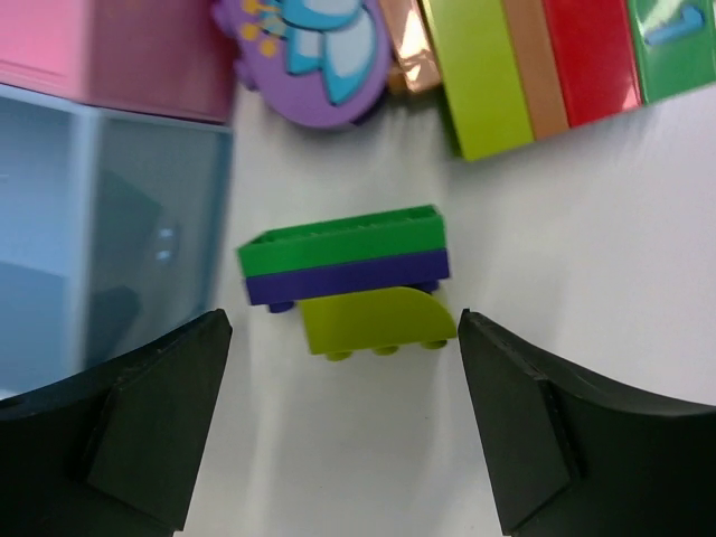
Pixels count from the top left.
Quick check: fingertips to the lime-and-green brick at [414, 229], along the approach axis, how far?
Still 0.6 centimeters.

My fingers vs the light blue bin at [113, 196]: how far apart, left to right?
From here, 4.9 centimeters left.

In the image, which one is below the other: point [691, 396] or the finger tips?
Point [691, 396] appears below the finger tips in the image.

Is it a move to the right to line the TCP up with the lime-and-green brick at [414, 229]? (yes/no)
Yes.

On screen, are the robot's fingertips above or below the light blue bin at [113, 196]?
In the shot, the robot's fingertips are below the light blue bin at [113, 196].

